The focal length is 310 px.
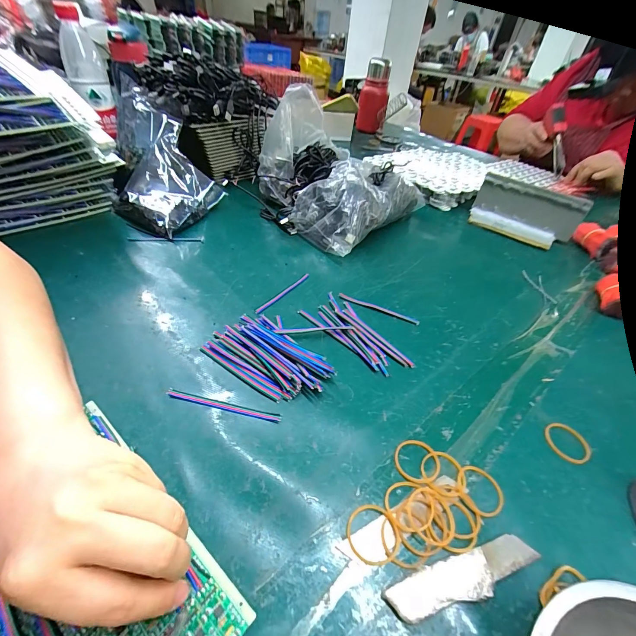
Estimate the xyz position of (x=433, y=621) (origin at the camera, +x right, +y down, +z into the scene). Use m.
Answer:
(0.064, 0.168, 0.173)

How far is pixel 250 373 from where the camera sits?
0.941 feet

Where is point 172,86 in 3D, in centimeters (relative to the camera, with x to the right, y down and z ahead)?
(-22.9, -36.6, 49.4)

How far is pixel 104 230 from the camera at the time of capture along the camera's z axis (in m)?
0.45

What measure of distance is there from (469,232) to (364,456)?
47.9cm

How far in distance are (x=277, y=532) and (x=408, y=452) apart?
0.364ft

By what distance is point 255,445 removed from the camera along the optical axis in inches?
9.41

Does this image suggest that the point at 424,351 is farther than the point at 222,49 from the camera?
No

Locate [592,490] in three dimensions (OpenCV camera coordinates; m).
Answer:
(0.206, 0.130, 0.235)

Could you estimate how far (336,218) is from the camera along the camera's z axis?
0.44 m

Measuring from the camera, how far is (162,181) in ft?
1.54

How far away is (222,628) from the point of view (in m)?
0.17

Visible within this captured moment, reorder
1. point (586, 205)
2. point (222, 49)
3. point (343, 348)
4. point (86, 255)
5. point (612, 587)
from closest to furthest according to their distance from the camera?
1. point (612, 587)
2. point (343, 348)
3. point (86, 255)
4. point (586, 205)
5. point (222, 49)

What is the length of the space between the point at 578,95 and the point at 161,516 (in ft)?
3.69

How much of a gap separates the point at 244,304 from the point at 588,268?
1.698ft

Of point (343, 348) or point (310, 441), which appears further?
point (343, 348)

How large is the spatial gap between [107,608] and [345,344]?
0.803 ft

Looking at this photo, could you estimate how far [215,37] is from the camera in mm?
1186

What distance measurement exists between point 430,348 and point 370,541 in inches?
7.58

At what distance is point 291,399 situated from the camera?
10.69 inches

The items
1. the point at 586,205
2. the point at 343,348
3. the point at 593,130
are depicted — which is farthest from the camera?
the point at 593,130

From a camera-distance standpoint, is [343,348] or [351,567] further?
[343,348]

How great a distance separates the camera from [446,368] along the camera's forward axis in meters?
0.31
